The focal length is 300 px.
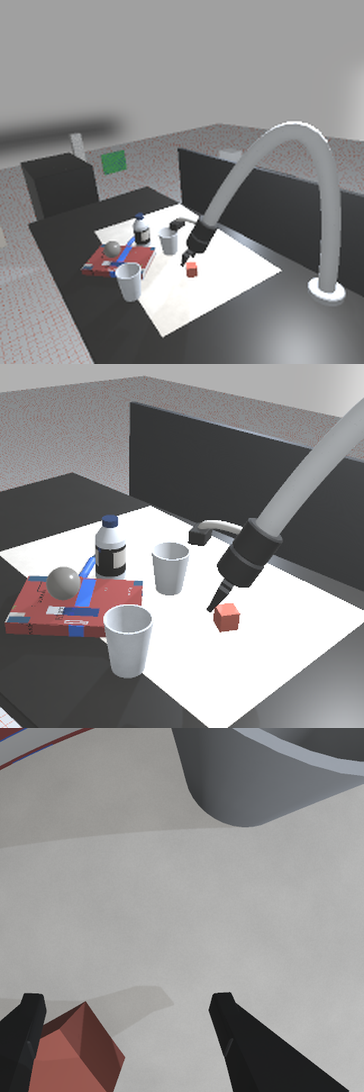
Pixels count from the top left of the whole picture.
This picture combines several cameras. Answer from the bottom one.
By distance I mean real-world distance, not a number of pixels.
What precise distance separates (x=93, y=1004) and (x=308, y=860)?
0.12 metres

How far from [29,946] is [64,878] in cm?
3.6

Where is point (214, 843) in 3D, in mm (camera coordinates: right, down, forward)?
(14, -28, 125)

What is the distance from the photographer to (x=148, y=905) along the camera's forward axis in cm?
12.5

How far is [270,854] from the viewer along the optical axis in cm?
12.6

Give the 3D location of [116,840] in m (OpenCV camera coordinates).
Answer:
(-0.028, -0.031, 0.124)

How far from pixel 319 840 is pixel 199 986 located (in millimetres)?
87

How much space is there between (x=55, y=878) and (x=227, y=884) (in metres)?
0.08

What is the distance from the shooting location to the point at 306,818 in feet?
0.41

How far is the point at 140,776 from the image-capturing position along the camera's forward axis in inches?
4.87

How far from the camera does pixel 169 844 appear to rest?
0.409ft

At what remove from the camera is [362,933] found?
0.13m

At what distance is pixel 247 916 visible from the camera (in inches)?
4.97

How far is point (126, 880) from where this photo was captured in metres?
0.12
